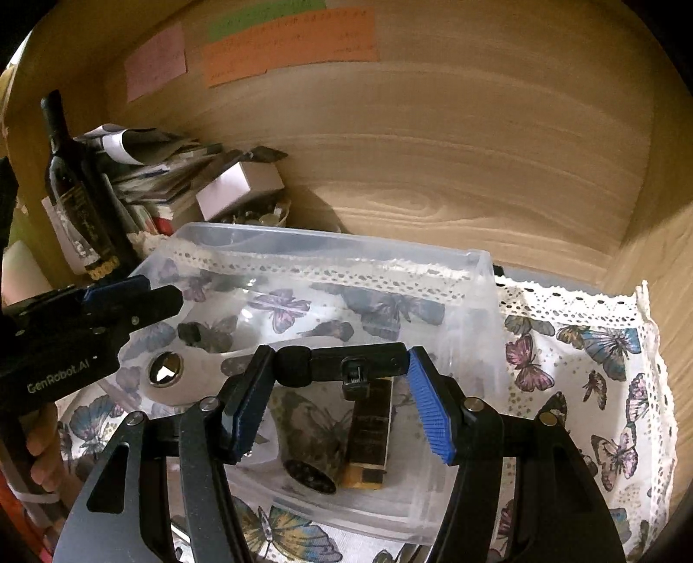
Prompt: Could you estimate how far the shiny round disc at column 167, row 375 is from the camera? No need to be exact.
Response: Approx. 14 cm.

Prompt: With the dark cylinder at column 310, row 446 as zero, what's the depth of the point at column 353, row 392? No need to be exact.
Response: Approx. -3 cm.

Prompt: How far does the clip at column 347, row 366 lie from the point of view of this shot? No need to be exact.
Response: Approx. 11 cm.

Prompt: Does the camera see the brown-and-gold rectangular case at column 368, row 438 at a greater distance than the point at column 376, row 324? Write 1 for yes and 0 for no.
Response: 0

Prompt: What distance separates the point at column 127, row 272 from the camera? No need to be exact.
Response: Approx. 25 cm.

